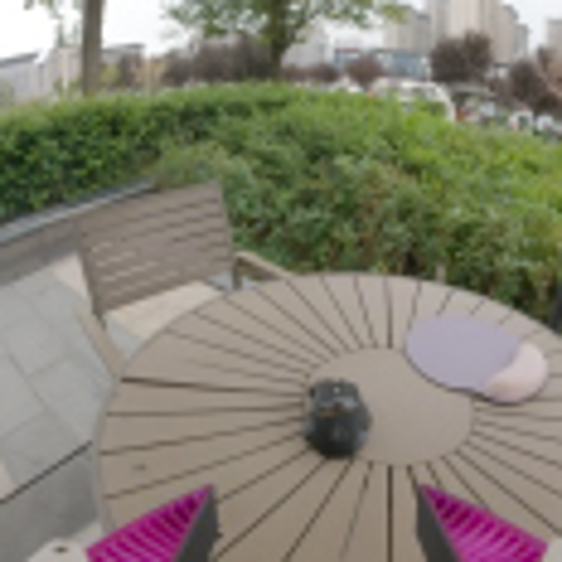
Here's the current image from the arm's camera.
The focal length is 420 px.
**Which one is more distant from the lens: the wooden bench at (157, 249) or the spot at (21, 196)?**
the spot at (21, 196)

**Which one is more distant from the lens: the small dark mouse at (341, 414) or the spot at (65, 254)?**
the spot at (65, 254)

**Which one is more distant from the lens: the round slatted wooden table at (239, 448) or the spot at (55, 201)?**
the spot at (55, 201)

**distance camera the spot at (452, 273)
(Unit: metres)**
Roughly 1.959 m.

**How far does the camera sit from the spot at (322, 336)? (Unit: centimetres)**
Somewhere near 71.4 cm.

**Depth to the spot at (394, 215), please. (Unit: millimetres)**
Somewhere near 2163 mm.

